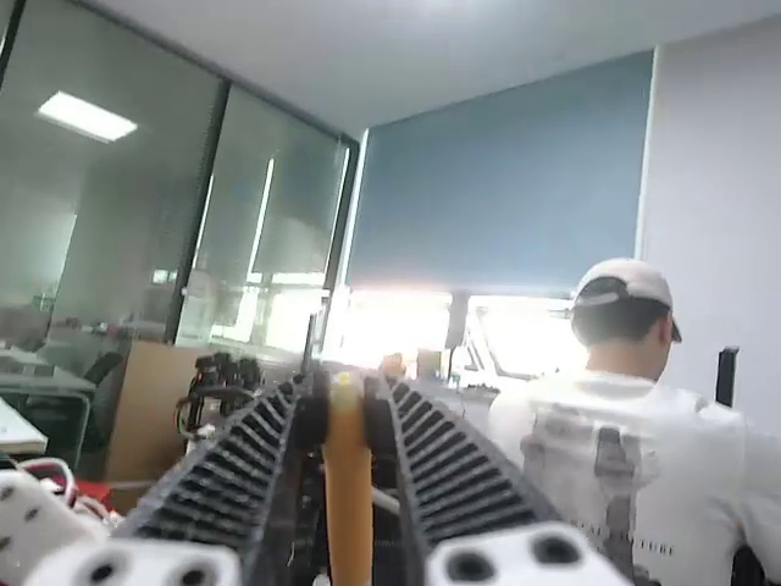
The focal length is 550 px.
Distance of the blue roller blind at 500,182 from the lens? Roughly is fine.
It's about 259 cm away.
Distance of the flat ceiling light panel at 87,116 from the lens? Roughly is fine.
It's about 254 cm away.
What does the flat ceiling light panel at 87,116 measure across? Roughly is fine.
I'd estimate 15 cm.
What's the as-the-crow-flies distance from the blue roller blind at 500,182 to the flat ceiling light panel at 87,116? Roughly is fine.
192 cm or so.
